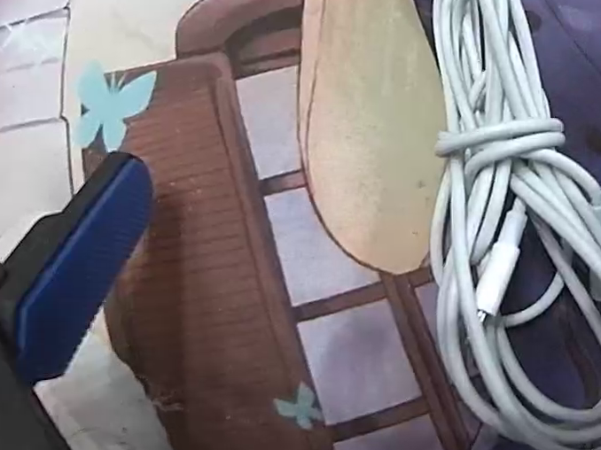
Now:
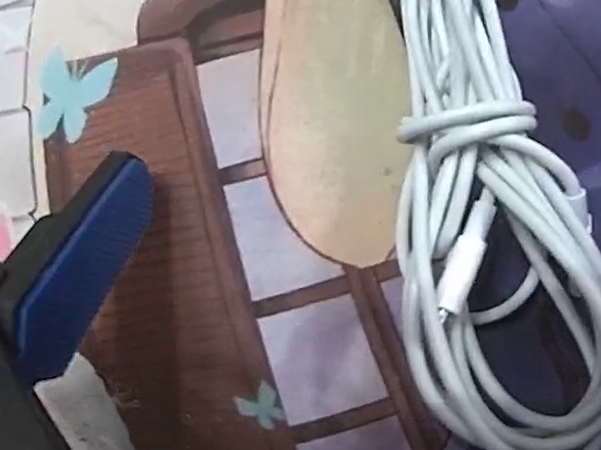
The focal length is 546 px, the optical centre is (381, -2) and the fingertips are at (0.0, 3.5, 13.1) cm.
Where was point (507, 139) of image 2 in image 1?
[539, 153]
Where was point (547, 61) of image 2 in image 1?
[569, 80]
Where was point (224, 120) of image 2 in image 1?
[264, 133]
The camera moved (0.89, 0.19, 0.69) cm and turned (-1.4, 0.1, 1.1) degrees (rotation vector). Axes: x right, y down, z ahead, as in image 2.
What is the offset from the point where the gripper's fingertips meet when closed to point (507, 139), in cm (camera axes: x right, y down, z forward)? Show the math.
Same point in image 1: (539, 153)
Lens distortion: too large to triangulate
Depth: about 10.1 cm
Right of the camera = (x - centre x) * depth / focal length = (507 - 381) * 10.1 / 546 = 2.3 cm
Down from the camera = (y - centre y) * depth / focal length = (139 - (-2)) * 10.1 / 546 = 2.6 cm
From the fingertips = (right, down, depth) - fingertips = (2.3, 2.6, 10.1) - (0.0, 3.5, 13.1) = (2.3, -0.9, -3.0) cm
If I closed now, would that point be between the fingertips? maybe
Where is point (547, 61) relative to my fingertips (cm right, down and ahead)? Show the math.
Same point in image 1: (569, 80)
Lens distortion: too large to triangulate
Depth: about 14.1 cm
Right of the camera = (x - centre x) * depth / focal length = (547 - 381) * 14.1 / 546 = 4.3 cm
Down from the camera = (y - centre y) * depth / focal length = (61 - (-2)) * 14.1 / 546 = 1.6 cm
From the fingertips = (right, down, depth) - fingertips = (4.3, 1.6, 14.1) - (0.0, 3.5, 13.1) = (4.3, -1.9, 1.0) cm
If I closed now, would that point be between the fingertips? maybe
